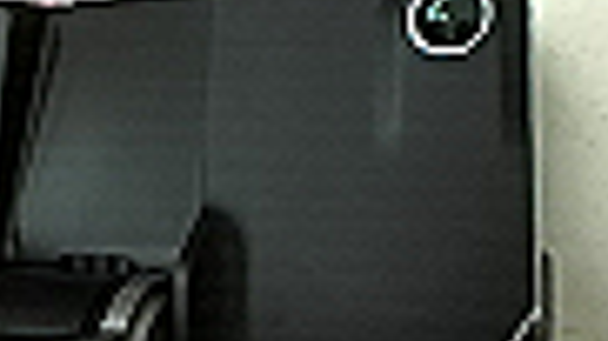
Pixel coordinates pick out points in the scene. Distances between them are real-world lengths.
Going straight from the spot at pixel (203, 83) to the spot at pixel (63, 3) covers 16.6 centimeters.
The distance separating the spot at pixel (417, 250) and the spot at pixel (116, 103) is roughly 26.9 centimeters.
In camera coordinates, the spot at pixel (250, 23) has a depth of 45.6 centimeters.
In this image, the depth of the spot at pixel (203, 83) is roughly 47.2 centimeters.
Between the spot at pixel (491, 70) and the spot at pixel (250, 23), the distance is 17.4 centimeters.
